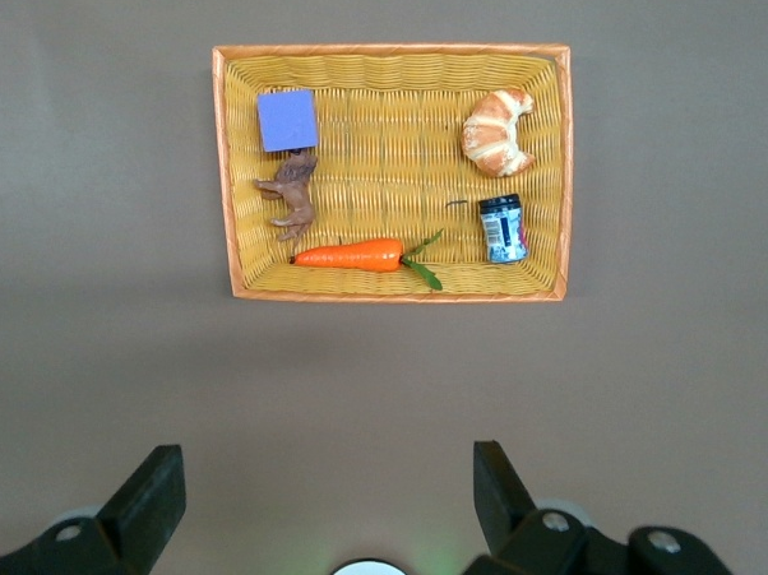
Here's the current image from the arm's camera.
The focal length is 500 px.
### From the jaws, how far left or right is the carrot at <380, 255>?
Right by 1.4 inches.

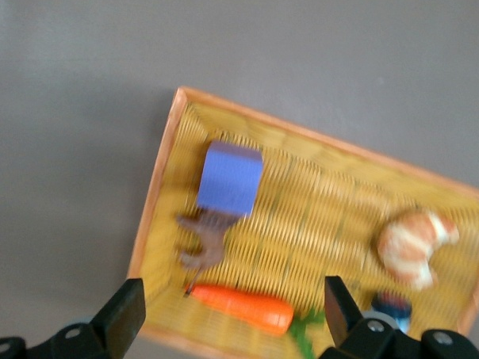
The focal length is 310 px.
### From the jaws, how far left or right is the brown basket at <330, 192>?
Right by 4.2 inches.

